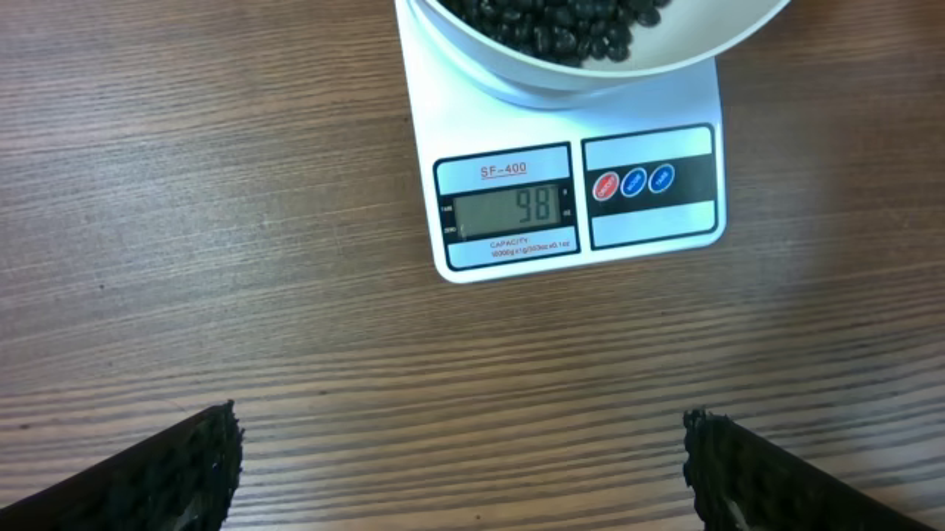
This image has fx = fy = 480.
<question>Can you confirm the jaws are lined up with the scale at pixel (572, 177) to within 20mm? (yes/no)</question>
<answer>No.</answer>
<question>The white bowl at pixel (706, 24) left of the gripper? (yes/no)</question>
<answer>No.</answer>
<question>Exercise: find the lateral displacement from the fingertips to the display at pixel (520, 208).</question>
<answer>23mm to the right.</answer>
<question>How far forward is the scale at pixel (572, 177), measured from the fingertips along where the gripper points?</question>
<answer>162mm.</answer>
